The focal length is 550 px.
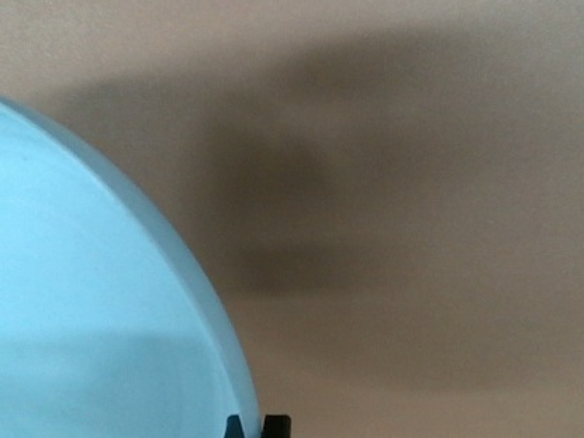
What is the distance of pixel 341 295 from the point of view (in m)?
0.319

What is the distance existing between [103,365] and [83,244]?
0.166 feet

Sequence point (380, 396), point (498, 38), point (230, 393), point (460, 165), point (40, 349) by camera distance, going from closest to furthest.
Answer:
point (230, 393) → point (40, 349) → point (498, 38) → point (460, 165) → point (380, 396)

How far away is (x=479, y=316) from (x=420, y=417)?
8.3 centimetres

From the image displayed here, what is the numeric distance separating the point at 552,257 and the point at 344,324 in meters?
0.122

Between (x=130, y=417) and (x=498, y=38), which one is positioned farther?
(x=498, y=38)

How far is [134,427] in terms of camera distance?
0.205 m

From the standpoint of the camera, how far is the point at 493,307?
0.980 ft

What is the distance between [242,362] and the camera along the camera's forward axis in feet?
0.504

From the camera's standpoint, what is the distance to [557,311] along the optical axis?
0.955ft

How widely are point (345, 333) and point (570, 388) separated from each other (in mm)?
133

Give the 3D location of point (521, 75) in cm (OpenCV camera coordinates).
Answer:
(10.6, -6.6, 25.3)

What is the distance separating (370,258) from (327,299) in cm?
3.8

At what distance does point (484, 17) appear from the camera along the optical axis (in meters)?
0.249

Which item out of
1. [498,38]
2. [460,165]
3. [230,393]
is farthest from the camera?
[460,165]

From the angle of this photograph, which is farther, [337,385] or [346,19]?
[337,385]

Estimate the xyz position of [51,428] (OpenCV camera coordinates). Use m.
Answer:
(-0.100, 0.088, 0.223)

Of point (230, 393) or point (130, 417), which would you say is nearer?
point (230, 393)

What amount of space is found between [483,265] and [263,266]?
0.124m

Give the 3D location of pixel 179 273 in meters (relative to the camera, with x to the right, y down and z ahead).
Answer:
(-0.030, 0.015, 0.143)

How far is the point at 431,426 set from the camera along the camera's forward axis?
33.9 cm

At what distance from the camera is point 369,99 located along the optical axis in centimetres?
27.4

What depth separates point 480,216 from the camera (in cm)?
28.2
